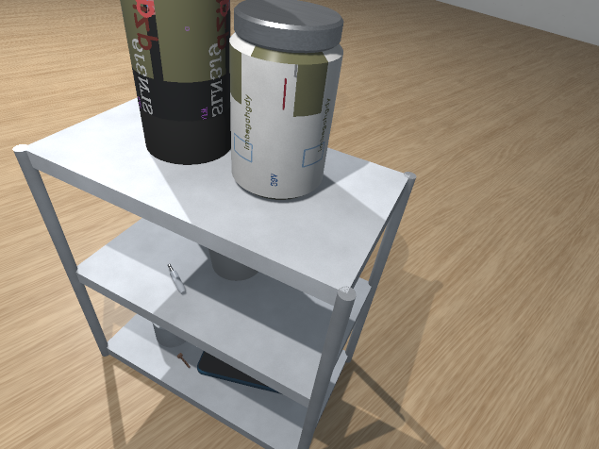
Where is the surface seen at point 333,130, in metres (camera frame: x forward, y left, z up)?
(1.083, -0.095, 0.261)

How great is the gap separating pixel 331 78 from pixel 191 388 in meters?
0.41

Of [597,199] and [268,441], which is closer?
[268,441]

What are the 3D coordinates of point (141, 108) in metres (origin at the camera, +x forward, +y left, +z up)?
(0.312, 0.127, 0.093)

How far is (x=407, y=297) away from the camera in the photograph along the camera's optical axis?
2.147 feet

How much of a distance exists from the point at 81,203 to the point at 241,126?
614 mm

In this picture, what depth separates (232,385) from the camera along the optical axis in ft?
1.62

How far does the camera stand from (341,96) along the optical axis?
1268 mm

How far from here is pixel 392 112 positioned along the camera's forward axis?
47.79 inches

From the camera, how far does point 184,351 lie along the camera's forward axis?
20.59 inches

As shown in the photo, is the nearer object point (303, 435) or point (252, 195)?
point (252, 195)

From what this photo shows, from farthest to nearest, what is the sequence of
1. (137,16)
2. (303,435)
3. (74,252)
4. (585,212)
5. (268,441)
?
(585,212) → (74,252) → (268,441) → (303,435) → (137,16)

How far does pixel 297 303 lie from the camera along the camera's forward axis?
1.367 ft

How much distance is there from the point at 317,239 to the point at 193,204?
9.6 cm

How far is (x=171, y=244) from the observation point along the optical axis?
0.46m

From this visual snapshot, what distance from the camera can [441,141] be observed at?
110.2 cm

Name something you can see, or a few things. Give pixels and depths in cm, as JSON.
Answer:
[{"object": "jar", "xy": [282, 94], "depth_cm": 24.3}]

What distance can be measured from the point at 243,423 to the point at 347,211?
0.31 m
